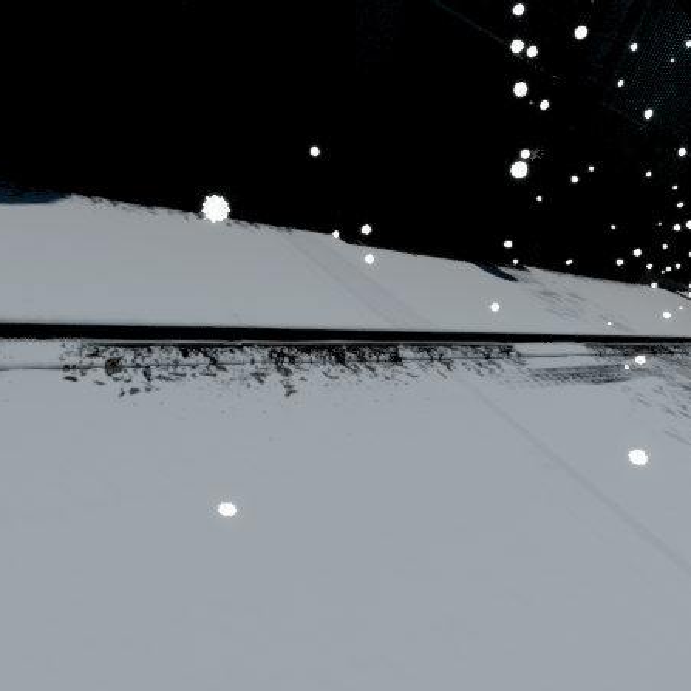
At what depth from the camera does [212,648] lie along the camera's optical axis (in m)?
2.72

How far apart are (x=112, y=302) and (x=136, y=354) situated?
77cm

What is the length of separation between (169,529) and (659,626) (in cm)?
377

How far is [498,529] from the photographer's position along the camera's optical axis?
4.28 meters

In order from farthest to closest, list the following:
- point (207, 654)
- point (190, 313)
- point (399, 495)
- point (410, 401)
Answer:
point (410, 401) → point (190, 313) → point (399, 495) → point (207, 654)

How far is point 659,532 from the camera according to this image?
501 cm

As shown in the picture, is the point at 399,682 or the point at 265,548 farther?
the point at 265,548

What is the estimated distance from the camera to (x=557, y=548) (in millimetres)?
4299

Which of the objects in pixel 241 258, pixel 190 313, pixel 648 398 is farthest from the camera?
pixel 648 398

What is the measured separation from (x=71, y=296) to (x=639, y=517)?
20.5 ft

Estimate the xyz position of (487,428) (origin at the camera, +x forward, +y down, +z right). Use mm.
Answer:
(5815, 974, 1684)

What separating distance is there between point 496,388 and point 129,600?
17.7ft

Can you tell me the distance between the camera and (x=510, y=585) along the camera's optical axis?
377cm

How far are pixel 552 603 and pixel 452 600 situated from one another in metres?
0.87

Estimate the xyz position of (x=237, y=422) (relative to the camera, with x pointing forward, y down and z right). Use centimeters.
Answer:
(450, 69, -97)

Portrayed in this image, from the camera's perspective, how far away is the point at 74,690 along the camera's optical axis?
2.37 meters

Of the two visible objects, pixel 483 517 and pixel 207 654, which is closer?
pixel 207 654

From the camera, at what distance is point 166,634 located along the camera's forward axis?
272 centimetres

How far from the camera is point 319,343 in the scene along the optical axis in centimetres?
630

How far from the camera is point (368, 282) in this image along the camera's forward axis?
28.4 ft

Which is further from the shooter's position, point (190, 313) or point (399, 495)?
point (190, 313)

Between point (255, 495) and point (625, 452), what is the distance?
5.08 meters

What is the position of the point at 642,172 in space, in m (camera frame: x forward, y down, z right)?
(16.48, -5.92, 10.13)
